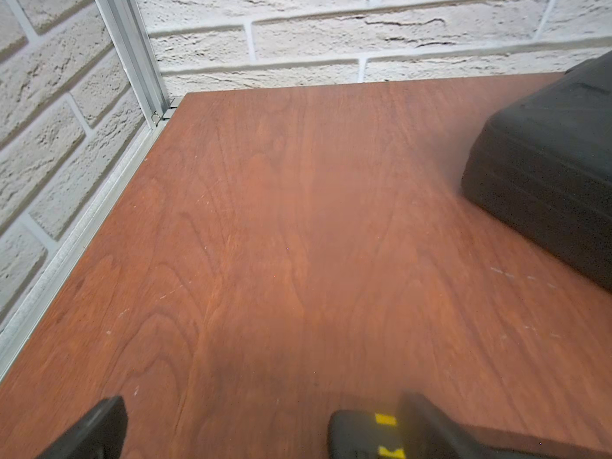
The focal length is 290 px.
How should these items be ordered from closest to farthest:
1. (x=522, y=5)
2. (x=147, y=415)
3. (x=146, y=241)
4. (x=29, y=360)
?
(x=147, y=415)
(x=29, y=360)
(x=146, y=241)
(x=522, y=5)

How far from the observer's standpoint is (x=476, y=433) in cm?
15.2

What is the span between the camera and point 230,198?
270 mm

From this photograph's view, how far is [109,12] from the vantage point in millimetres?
323

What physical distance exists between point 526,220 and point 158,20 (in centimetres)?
45.0

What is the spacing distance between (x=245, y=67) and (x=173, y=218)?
259 millimetres

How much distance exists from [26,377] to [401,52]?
0.488 m

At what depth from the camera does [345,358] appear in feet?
0.574

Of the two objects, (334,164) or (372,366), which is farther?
(334,164)

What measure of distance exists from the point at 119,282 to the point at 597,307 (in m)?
0.316

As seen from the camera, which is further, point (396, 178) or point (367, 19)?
point (367, 19)

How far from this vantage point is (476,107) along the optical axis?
34.2 cm

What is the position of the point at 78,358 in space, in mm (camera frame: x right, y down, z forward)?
(-155, 83, 177)

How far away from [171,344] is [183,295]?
34mm

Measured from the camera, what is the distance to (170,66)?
1.346ft

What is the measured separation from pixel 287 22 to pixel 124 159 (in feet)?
0.870

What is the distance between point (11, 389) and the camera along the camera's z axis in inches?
6.47

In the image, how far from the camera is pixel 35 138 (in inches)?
9.56

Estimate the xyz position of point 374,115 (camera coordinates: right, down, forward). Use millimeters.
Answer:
(72, -118, 343)

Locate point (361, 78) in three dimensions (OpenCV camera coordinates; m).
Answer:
(0.071, -0.191, 0.418)

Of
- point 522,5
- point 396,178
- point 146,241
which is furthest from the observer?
point 522,5

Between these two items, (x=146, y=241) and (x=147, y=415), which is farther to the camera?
(x=146, y=241)

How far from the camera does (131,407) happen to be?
15.8 centimetres
